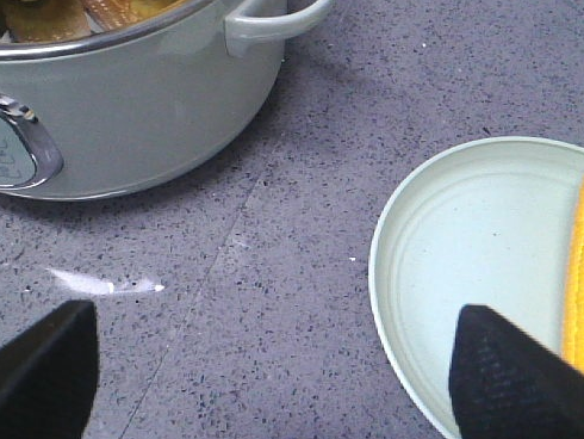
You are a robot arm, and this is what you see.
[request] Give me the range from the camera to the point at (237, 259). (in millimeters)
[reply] ~346 mm.
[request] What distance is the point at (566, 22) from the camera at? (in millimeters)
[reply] ~458 mm.
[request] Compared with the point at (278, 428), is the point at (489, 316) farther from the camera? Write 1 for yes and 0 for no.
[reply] 0
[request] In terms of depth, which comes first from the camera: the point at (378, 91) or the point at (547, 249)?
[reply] The point at (547, 249).
